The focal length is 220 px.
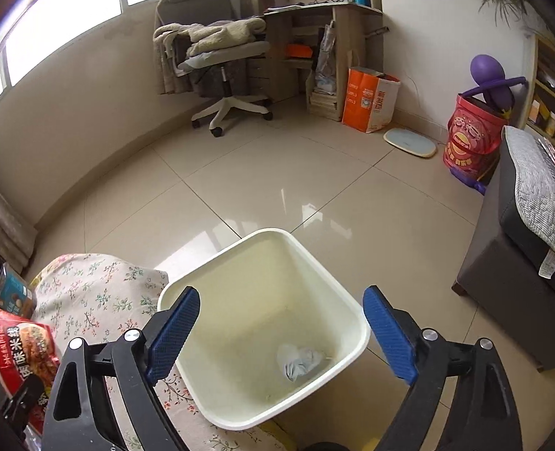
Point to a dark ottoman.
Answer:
(515, 283)

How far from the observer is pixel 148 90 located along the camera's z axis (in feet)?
3.767

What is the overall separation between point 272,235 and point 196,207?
580mm

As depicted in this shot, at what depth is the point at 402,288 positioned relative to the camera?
1.650 ft

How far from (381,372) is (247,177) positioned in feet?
2.669

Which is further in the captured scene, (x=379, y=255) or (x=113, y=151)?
(x=113, y=151)

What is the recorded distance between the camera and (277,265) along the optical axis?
1.201 ft

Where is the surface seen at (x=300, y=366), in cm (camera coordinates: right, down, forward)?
(4.5, 27.9, 37.8)

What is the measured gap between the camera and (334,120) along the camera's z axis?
1.185 metres

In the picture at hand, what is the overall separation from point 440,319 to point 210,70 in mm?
1684

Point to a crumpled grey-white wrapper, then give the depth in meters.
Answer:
(299, 361), 0.386 meters

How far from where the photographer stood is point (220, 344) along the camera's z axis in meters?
0.394

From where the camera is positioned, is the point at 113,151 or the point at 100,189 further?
the point at 113,151

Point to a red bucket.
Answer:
(472, 138)

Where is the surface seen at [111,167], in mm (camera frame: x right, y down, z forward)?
(-1195, -425, 1250)

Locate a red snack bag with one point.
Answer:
(25,356)

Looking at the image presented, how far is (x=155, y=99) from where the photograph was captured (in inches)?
48.29

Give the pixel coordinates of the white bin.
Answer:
(195, 283)

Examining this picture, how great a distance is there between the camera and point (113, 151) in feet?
3.986

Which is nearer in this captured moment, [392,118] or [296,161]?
[296,161]

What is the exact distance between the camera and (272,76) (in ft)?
4.477

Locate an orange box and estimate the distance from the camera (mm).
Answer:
(370, 98), 913 mm

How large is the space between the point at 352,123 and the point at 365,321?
44.84 inches
